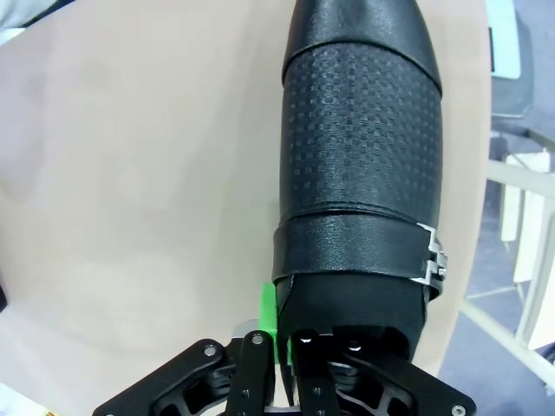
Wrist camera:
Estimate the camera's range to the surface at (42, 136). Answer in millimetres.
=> It's roughly 205 mm from the lens.
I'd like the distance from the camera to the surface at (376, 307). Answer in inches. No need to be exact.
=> Depth: 4 in.
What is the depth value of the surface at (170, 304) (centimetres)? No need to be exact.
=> About 24 cm.
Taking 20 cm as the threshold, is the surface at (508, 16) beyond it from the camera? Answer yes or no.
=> Yes.
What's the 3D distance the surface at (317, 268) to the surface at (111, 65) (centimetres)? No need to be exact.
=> Approximately 19 cm.
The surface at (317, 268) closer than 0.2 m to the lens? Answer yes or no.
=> Yes.
